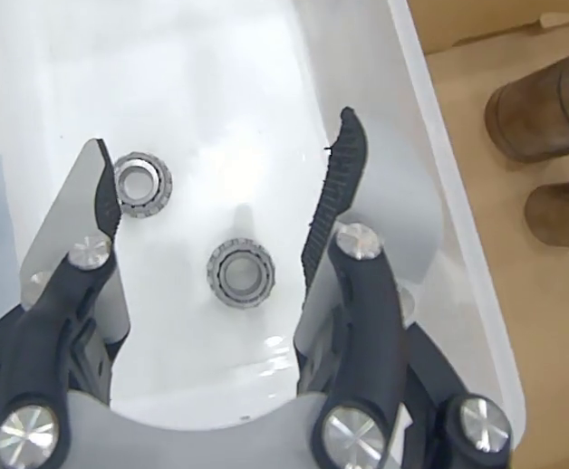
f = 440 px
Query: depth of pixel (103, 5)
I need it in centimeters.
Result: It's roughly 23.9 centimeters from the lens.
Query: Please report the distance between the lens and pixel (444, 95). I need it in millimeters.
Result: Roughly 273 millimeters.
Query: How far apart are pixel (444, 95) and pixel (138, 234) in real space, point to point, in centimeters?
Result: Somewhere around 20.5 centimeters.
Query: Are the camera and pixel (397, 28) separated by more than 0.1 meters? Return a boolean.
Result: True
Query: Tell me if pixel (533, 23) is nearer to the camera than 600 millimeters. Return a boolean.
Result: True
